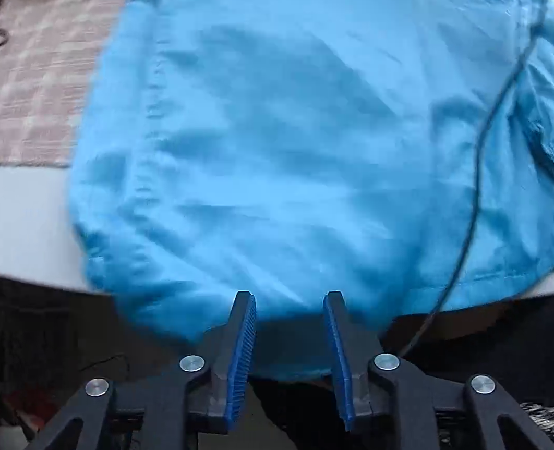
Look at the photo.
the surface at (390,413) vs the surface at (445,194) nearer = surface at (390,413)
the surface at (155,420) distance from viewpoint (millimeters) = 60
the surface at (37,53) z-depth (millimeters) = 178
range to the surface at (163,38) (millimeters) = 189
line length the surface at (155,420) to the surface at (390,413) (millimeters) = 54
